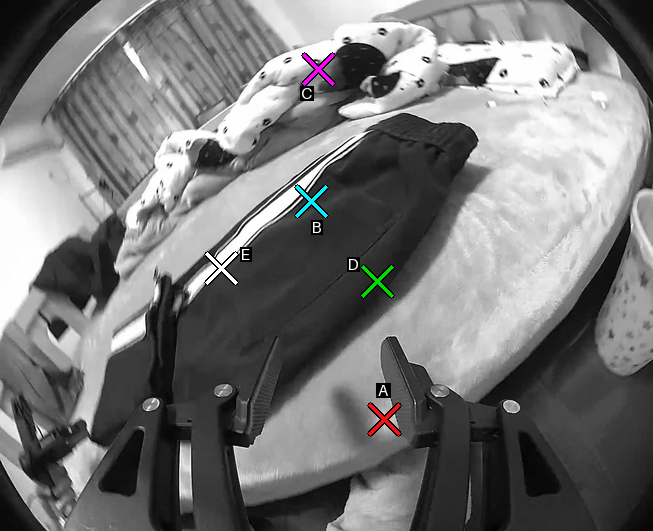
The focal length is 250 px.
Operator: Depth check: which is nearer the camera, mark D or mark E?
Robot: mark D
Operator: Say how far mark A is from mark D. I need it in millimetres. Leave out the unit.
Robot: 89
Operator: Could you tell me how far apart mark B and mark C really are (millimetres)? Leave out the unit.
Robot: 513
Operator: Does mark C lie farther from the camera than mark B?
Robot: Yes.
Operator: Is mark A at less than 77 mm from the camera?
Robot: No.
